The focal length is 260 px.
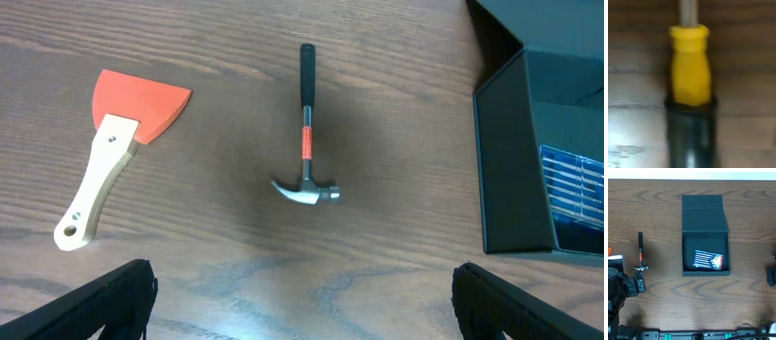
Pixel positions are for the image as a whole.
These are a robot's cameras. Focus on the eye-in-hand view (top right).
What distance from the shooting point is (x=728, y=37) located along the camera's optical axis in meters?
0.09

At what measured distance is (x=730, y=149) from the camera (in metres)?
0.11

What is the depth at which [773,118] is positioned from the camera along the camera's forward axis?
107 mm

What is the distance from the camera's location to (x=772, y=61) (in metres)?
0.10

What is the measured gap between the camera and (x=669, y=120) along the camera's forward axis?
8.7 centimetres

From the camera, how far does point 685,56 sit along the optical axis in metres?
0.08

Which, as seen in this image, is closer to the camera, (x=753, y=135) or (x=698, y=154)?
(x=698, y=154)

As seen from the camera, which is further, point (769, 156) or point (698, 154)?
point (769, 156)

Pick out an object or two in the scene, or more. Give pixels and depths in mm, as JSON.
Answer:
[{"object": "screwdriver", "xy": [691, 88], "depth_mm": 84}]

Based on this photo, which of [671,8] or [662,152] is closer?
[671,8]

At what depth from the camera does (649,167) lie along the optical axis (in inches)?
4.22

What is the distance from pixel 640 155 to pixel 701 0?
0.06m

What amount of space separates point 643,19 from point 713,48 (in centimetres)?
2.6

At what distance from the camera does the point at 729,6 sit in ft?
0.28

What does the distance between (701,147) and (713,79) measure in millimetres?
24

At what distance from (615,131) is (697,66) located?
41mm

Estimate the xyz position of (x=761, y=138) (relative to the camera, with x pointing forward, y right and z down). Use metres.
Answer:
(0.110, 0.026, 0.021)

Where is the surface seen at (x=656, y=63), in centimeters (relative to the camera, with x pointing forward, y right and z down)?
(8.9, -1.2, -0.7)
